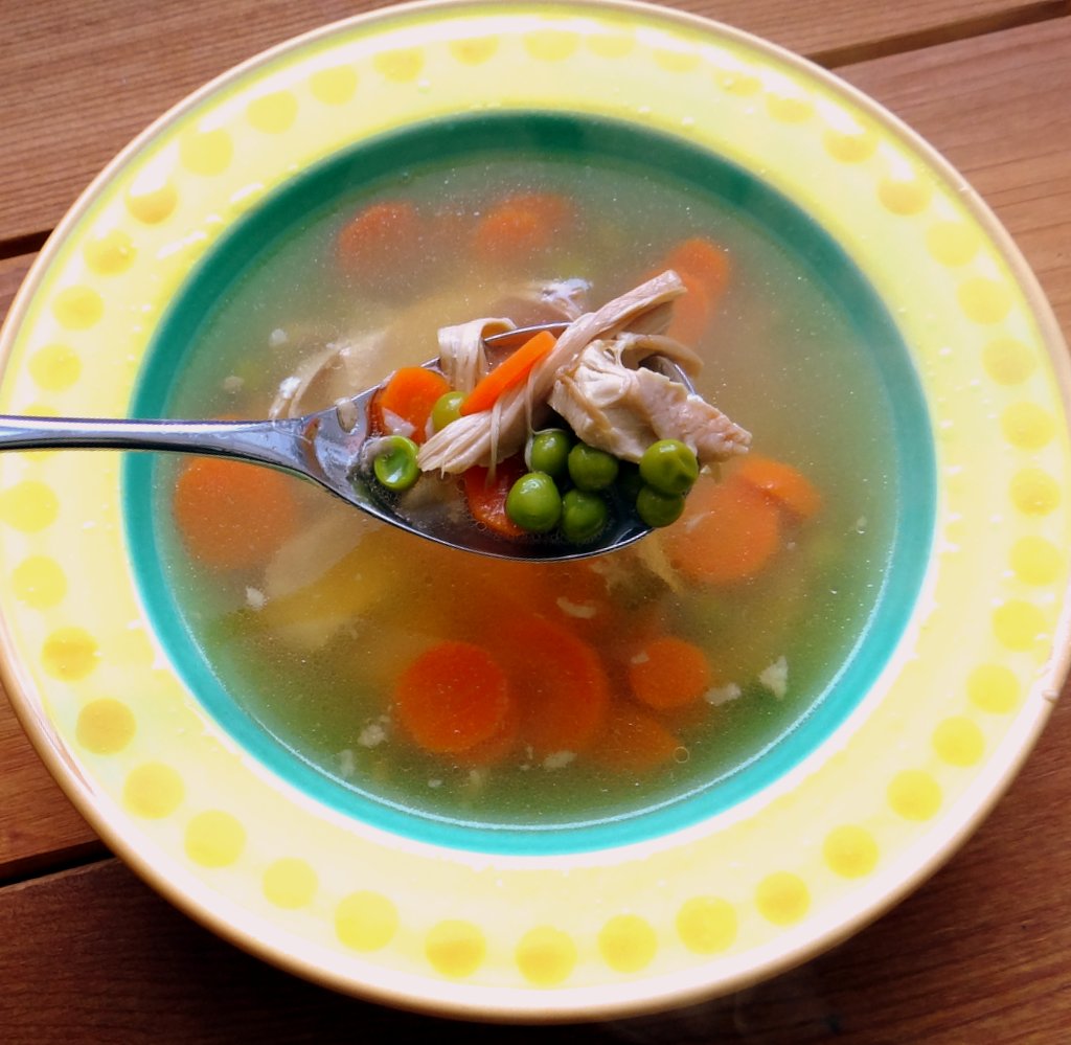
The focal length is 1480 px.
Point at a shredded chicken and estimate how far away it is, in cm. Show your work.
Pixel: (542, 378)
Opposite edges: (425, 470), (675, 273)
Size in pixels = √((675 - 425)² + (470 - 273)²) = 318 px
Physical size ≈ 5.8 cm
Depth = focal length · physical size / size in pixels = 1480 · 5.8 / 318 = 27.0 cm
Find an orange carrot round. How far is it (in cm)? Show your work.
Pixel: (552, 684)
Opposite edges: (520, 617), (584, 750)
Size in pixels = √((584 - 520)² + (750 - 617)²) = 148 px
Physical size ≈ 2.7 cm
Depth = focal length · physical size / size in pixels = 1480 · 2.7 / 148 = 27.0 cm
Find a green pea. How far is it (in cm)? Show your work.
Pixel: (669, 467)
Opposite edges: (642, 456), (698, 478)
Size in pixels = √((698 - 642)² + (478 - 456)²) = 60 px
Physical size ≈ 1.0 cm
Depth = focal length · physical size / size in pixels = 1480 · 1.0 / 60 = 24.7 cm
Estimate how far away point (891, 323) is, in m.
0.274
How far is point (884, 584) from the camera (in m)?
0.270
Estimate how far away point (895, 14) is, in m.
0.315
